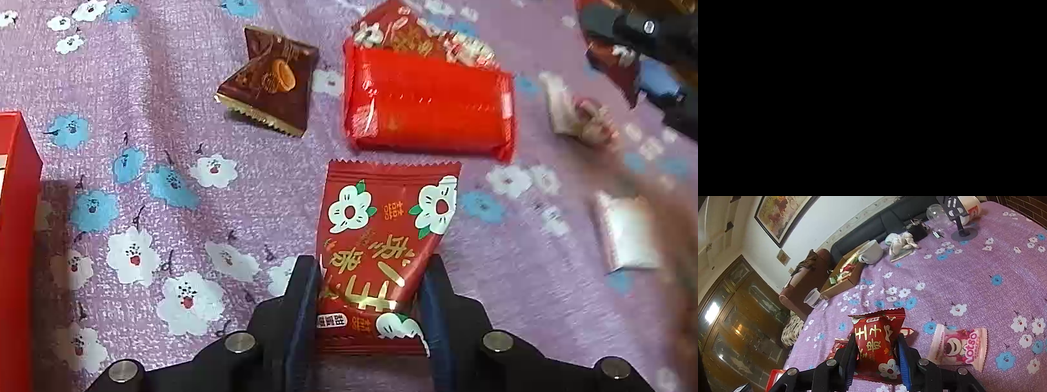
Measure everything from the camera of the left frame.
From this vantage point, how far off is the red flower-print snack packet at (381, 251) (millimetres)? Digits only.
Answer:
113
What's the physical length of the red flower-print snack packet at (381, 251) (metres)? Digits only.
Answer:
0.058
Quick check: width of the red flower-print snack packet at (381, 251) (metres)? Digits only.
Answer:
0.035
